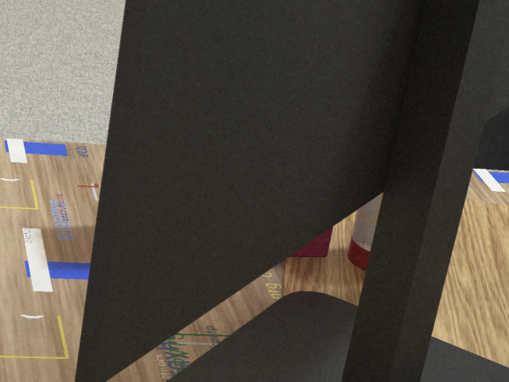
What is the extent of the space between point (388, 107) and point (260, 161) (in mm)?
128

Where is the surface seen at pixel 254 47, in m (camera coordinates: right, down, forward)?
(0.000, -0.052, 0.510)

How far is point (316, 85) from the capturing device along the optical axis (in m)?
0.574

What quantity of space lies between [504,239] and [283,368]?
0.982ft

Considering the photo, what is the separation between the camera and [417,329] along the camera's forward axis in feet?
2.408

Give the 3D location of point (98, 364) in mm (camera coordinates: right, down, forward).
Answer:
(-54, 60, 486)

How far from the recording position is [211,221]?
52.9cm

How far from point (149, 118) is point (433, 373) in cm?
40.3

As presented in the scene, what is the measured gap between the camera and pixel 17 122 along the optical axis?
8.932ft

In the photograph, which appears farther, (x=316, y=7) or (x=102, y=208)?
(x=316, y=7)

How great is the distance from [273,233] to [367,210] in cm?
35.3

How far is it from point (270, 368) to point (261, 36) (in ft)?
1.046

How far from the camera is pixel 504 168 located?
202.2 cm

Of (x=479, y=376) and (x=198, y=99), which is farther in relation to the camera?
(x=479, y=376)

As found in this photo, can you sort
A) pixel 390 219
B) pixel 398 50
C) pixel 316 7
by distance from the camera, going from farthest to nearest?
pixel 390 219 > pixel 398 50 > pixel 316 7

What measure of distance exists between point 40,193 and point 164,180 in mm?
508

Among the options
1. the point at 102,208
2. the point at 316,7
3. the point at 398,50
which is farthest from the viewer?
the point at 398,50

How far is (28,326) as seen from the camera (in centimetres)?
81.3

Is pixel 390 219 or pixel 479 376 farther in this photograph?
pixel 479 376

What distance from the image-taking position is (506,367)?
32.93 inches

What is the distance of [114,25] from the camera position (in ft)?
11.051

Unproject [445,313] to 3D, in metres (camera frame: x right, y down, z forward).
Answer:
(0.123, 0.079, 0.909)

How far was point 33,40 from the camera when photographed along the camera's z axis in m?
3.166
